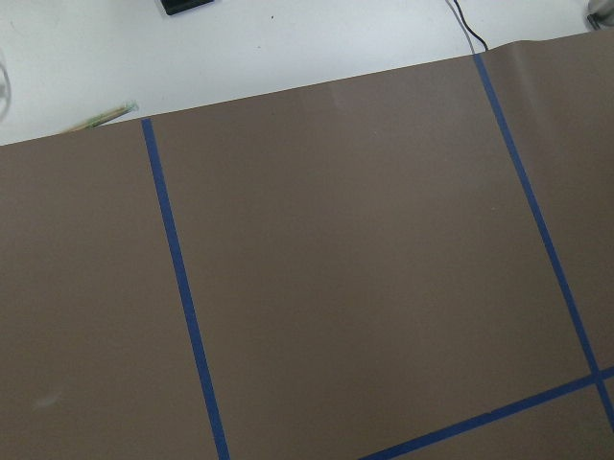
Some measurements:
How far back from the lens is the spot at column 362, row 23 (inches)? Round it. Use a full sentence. From the look of it, the spot at column 362, row 23 is 26 in from the camera.
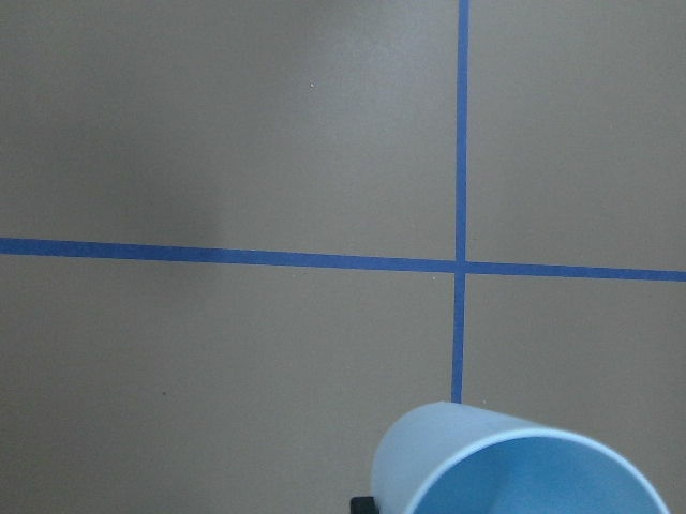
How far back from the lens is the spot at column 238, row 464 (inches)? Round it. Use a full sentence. From the look of it, the spot at column 238, row 464 is 14 in from the camera.
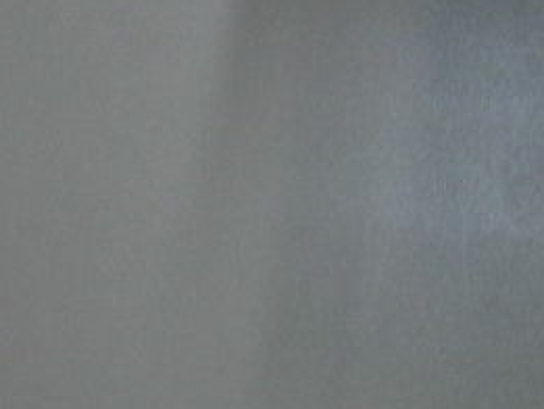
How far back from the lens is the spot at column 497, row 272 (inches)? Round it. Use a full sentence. From the look of it, the spot at column 497, row 272 is 14 in from the camera.
